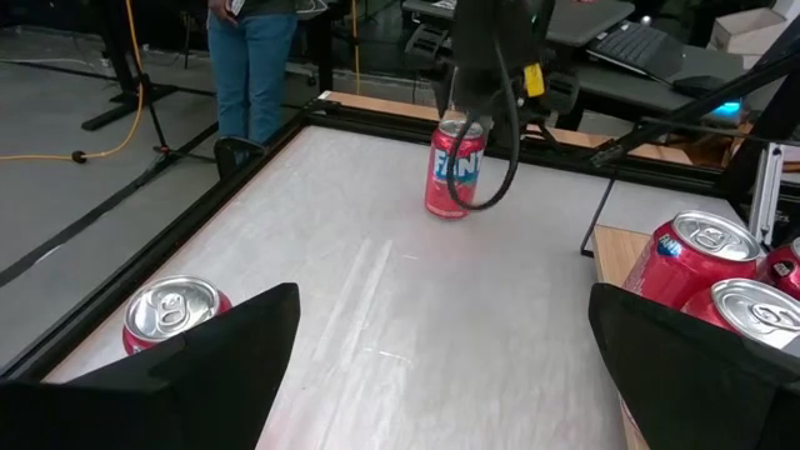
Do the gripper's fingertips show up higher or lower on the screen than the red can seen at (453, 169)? lower
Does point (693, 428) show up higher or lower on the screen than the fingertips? lower
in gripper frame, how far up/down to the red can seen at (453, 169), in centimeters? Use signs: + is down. 3.9
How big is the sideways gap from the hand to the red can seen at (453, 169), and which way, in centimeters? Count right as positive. 4.5
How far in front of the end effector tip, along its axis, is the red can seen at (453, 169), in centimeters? 36.3
